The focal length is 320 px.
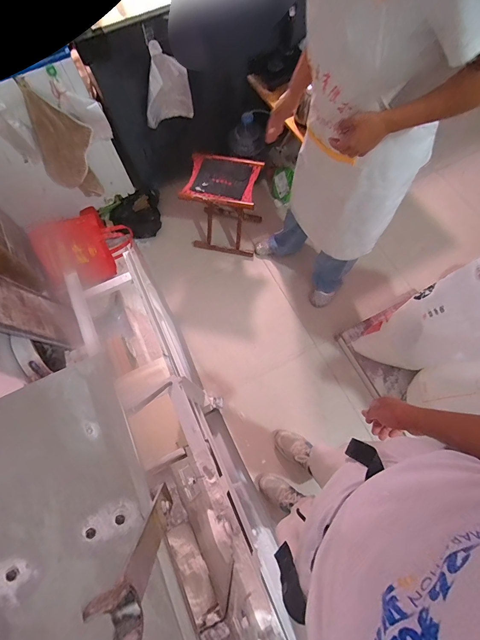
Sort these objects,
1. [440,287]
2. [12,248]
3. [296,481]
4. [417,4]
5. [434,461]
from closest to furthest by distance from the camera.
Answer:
1. [434,461]
2. [417,4]
3. [440,287]
4. [296,481]
5. [12,248]

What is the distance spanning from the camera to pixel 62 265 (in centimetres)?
161.6

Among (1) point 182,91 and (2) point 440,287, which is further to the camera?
(1) point 182,91

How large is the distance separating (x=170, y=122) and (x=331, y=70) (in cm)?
134.4

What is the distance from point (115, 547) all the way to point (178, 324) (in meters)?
1.293

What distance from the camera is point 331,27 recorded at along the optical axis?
2.103 ft

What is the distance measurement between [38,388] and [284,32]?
1691 mm

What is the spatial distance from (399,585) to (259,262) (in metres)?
1.704

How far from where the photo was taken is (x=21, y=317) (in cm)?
131.3

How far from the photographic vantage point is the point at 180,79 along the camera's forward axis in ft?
4.615

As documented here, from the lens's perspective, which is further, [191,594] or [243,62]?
[243,62]

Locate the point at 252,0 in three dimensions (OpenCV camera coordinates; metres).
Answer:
(0.051, -1.337, 1.328)

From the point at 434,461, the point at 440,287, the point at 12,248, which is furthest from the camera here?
the point at 12,248

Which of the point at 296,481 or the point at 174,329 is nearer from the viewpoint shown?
the point at 296,481

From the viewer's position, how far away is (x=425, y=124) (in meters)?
0.773

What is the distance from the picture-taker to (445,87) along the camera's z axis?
0.640m

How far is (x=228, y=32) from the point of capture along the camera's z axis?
145.8cm

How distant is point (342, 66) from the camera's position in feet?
2.205

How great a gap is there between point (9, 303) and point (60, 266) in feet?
1.320

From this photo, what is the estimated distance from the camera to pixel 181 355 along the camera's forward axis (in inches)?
63.25

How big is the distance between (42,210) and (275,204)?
1326 millimetres

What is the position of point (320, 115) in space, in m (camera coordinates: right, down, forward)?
(0.205, -0.523, 0.814)

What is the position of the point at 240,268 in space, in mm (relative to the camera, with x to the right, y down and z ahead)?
(1, -308, 1901)
